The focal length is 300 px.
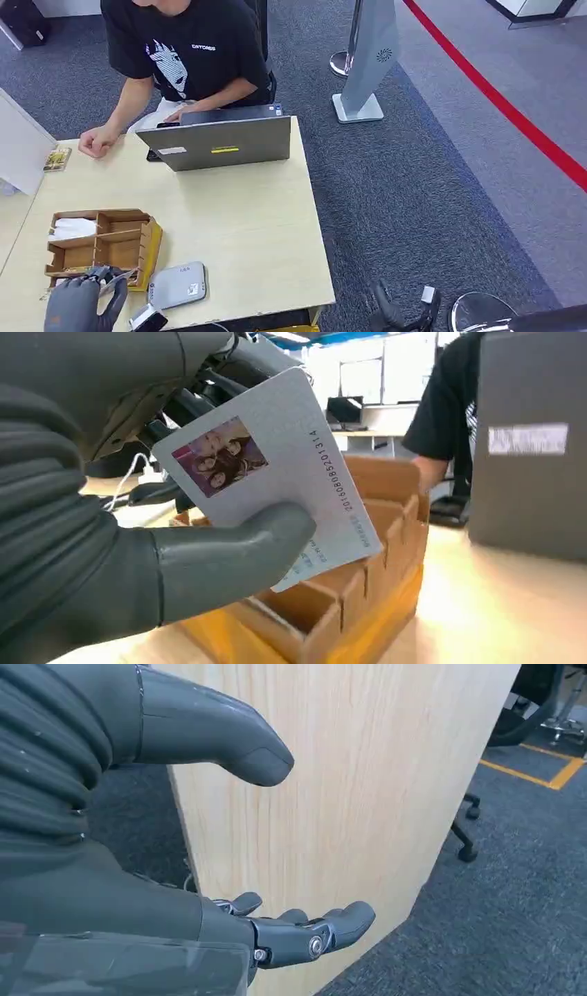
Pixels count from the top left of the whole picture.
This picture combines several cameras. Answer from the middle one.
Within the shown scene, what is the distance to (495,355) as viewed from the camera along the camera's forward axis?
0.284 meters

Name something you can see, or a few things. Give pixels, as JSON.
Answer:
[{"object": "white card", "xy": [276, 470]}]
